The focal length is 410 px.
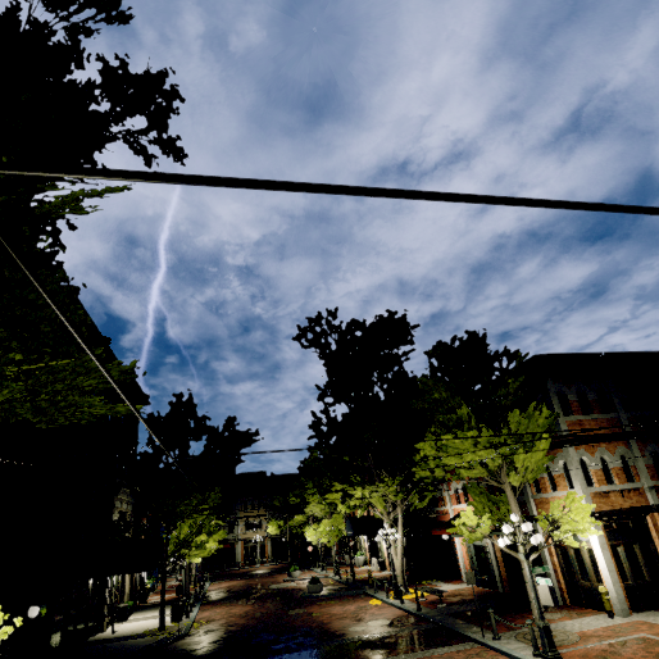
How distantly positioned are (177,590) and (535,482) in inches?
679

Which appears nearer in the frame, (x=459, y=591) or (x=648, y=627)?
(x=648, y=627)

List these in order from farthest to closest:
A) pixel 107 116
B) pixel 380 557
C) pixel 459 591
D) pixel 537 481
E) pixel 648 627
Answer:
pixel 380 557
pixel 459 591
pixel 537 481
pixel 648 627
pixel 107 116

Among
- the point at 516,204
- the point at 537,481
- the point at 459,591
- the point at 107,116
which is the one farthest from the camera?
the point at 459,591

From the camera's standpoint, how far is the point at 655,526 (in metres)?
15.5

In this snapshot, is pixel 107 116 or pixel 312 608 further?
pixel 312 608

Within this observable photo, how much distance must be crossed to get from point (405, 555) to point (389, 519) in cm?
1040

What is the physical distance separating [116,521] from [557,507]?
23.2 m

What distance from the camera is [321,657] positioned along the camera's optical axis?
42.6 ft

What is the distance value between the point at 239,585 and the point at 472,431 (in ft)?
99.4

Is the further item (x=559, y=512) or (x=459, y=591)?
(x=459, y=591)

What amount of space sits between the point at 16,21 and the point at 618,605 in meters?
20.4

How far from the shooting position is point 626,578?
14.6 m

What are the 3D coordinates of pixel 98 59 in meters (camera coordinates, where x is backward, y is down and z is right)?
(-4.96, -3.10, -2.71)

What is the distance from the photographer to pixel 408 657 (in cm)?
1219

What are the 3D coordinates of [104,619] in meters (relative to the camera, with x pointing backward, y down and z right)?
(-19.73, 15.16, -11.68)

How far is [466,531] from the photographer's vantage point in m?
13.6

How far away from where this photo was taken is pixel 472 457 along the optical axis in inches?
563

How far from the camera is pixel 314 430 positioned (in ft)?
88.8

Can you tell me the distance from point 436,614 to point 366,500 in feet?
21.7

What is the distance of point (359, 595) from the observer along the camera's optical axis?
76.4 ft

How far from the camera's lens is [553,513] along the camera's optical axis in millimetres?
13278

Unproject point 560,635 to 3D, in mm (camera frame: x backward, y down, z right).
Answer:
(-12378, 9686, 7259)
